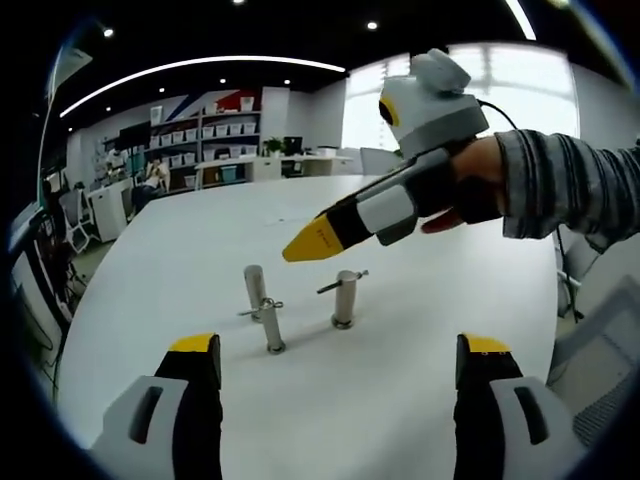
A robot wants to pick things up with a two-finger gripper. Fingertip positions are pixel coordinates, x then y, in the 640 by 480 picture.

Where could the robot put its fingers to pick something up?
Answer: [[319, 296], [364, 297]]

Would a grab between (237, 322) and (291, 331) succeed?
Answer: Yes

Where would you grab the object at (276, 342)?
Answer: [[259, 342], [279, 311]]

